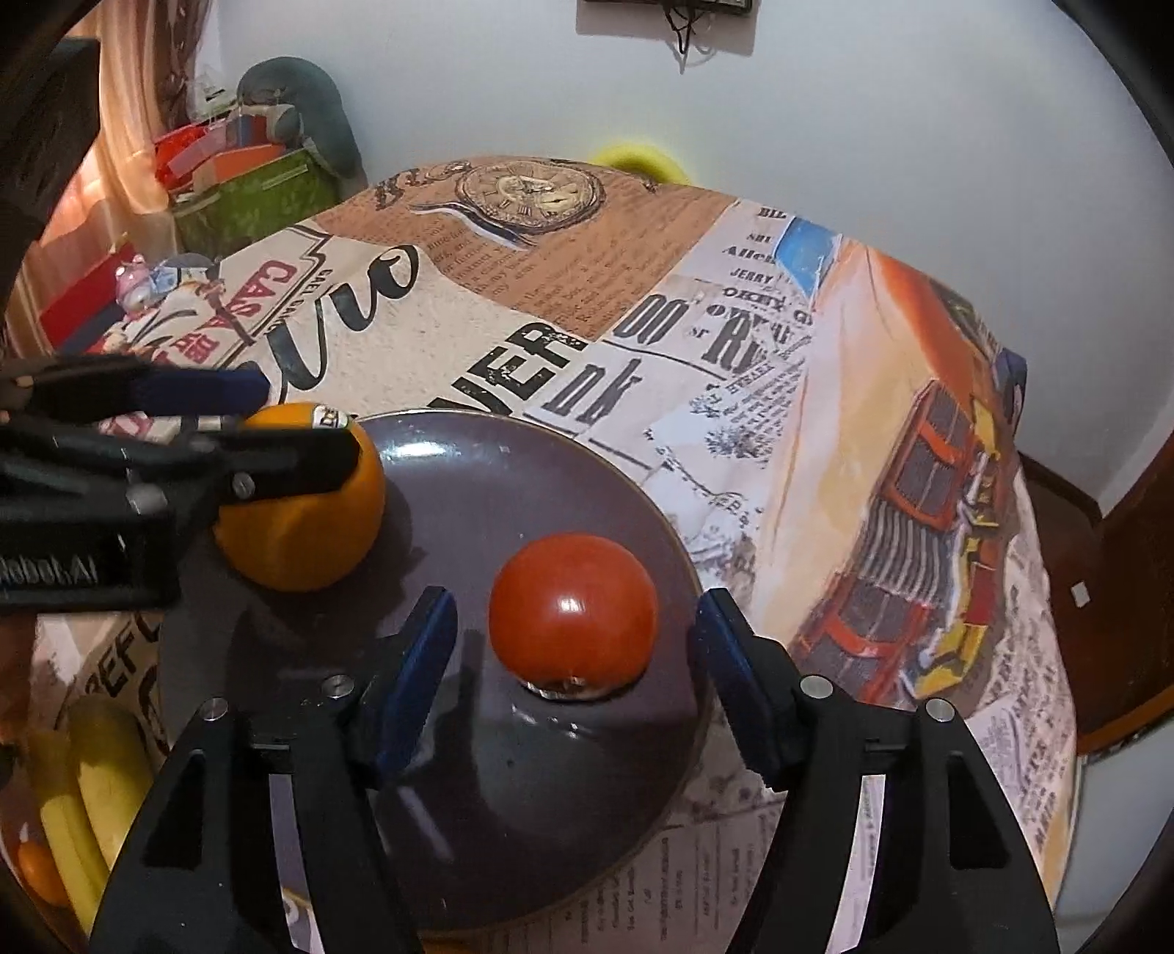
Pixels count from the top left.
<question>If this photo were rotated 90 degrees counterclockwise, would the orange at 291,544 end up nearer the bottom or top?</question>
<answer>bottom</answer>
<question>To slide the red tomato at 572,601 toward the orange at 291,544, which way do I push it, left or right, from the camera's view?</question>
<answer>left</answer>
